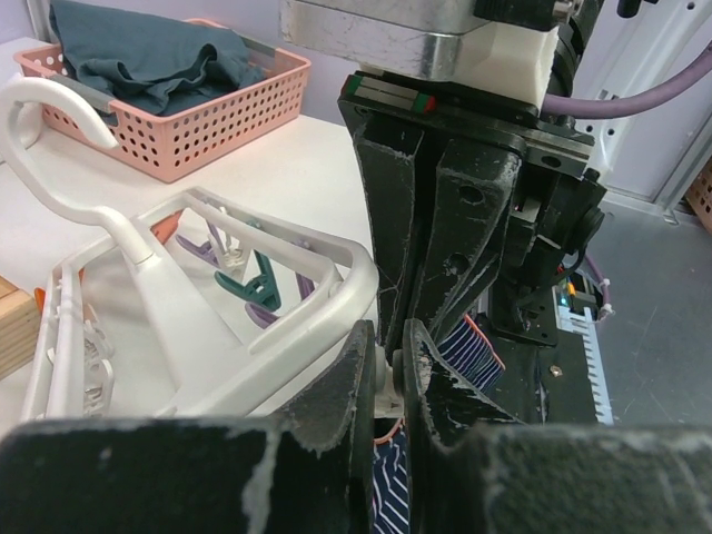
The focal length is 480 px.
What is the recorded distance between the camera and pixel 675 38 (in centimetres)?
36.8

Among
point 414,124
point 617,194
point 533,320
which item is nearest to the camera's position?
point 414,124

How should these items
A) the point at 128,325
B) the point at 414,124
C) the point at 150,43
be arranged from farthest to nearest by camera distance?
the point at 150,43 > the point at 128,325 > the point at 414,124

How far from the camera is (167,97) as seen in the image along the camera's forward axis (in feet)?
1.894

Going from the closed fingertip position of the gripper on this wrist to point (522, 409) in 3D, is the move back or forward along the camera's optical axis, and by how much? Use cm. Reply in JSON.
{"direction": "forward", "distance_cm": 25.1}

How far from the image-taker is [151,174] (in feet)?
1.840

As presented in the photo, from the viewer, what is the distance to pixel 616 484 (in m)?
0.030

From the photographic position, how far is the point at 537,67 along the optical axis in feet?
0.396

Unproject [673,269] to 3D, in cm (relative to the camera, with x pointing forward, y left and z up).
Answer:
(59.9, -42.0, -0.4)

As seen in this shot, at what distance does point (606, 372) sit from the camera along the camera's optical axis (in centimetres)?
44.6

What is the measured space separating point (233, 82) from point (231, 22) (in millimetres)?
188

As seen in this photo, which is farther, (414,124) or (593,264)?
(593,264)

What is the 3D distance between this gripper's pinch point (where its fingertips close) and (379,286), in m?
0.037

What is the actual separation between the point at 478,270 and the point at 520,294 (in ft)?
1.041

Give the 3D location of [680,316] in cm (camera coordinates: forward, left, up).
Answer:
(52.6, -37.8, -5.8)

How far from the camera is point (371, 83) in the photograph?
0.490ft

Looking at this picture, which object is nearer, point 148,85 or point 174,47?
point 148,85

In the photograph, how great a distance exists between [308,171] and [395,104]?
49.8 centimetres

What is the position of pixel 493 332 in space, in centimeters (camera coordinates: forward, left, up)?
(46.1, -13.5, -6.4)

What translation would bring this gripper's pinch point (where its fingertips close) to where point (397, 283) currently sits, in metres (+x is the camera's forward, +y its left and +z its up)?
(0.031, -0.005, 0.013)

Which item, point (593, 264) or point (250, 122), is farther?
point (250, 122)

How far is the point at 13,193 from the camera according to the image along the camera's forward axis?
20.00 inches

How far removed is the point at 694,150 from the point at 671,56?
1.239ft

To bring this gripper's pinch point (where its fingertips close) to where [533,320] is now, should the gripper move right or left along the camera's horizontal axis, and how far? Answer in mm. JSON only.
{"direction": "right", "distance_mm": 169}

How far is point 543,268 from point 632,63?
7.92 inches

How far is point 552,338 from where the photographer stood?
0.461 m

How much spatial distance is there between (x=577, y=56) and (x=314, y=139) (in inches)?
21.45
